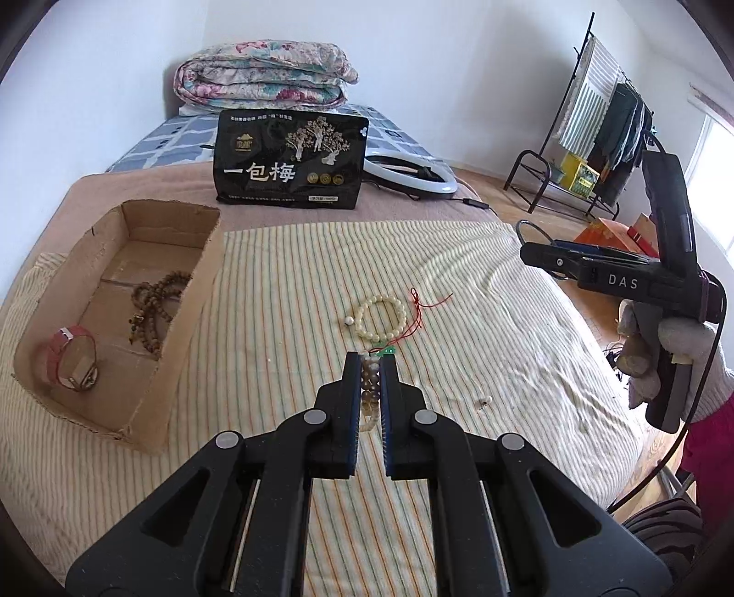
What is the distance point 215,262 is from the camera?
0.272 meters

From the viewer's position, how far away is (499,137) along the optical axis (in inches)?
68.55

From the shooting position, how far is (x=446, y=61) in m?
1.273

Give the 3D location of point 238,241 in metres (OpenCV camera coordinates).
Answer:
(-0.167, -0.062, 0.336)

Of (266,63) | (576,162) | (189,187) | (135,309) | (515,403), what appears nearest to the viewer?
(135,309)

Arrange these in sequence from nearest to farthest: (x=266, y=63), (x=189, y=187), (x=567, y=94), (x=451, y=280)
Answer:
(x=451, y=280) < (x=189, y=187) < (x=266, y=63) < (x=567, y=94)

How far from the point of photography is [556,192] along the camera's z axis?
2.039 metres

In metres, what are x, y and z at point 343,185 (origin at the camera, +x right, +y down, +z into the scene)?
(-0.037, -0.162, 0.419)

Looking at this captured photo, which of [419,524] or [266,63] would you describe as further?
[266,63]

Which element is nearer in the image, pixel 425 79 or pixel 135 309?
pixel 135 309

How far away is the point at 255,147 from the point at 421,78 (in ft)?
5.025

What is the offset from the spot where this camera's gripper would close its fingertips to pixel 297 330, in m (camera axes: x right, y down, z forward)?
(-0.067, 0.005, 0.136)

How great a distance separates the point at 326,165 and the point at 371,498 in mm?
420

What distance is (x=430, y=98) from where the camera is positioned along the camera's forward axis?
1.455m

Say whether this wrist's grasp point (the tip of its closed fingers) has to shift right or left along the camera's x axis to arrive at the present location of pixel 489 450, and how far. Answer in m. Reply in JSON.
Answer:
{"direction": "right", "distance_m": 0.032}

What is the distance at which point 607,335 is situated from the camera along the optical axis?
0.972m

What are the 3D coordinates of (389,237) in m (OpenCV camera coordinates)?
(0.032, -0.076, 0.410)

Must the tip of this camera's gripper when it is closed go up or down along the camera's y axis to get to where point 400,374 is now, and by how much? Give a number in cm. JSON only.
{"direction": "down", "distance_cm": 4.6}

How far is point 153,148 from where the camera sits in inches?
21.95

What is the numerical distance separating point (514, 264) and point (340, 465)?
475mm

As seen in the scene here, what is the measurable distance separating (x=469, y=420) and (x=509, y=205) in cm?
173.8

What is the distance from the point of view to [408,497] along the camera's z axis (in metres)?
0.179

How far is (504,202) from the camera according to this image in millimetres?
1637

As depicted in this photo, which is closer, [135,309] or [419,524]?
[419,524]

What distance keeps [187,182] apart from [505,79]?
80.63 inches

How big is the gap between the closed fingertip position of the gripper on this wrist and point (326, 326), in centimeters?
15.4

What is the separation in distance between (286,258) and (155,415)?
0.235 metres
